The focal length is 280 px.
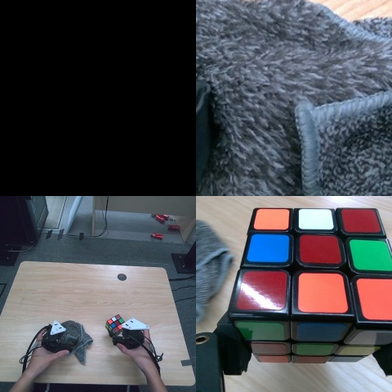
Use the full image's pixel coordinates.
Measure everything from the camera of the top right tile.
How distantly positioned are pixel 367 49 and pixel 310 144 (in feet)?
0.13

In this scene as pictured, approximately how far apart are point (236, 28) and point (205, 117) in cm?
4.2

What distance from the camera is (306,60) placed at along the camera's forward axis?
99mm

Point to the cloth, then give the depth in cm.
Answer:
(297, 69), 9.6 cm

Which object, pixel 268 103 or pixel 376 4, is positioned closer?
pixel 268 103

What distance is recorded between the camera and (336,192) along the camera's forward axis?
9.1cm

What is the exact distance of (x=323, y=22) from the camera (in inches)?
4.51

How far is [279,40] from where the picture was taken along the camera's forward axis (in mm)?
115

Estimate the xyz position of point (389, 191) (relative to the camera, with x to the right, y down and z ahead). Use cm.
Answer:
(3.2, 3.1, 9.3)

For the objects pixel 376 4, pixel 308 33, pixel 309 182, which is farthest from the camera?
pixel 376 4

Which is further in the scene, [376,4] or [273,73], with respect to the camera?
[376,4]

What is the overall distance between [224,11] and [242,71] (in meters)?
0.03

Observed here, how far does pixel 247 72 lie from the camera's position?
95 millimetres

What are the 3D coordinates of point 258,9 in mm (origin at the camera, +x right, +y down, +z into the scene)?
(-16, -38, 119)

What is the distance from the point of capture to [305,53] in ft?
0.34

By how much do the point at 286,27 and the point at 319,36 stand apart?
1.4 cm

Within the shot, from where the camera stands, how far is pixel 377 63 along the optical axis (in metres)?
0.09

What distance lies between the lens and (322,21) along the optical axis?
115mm
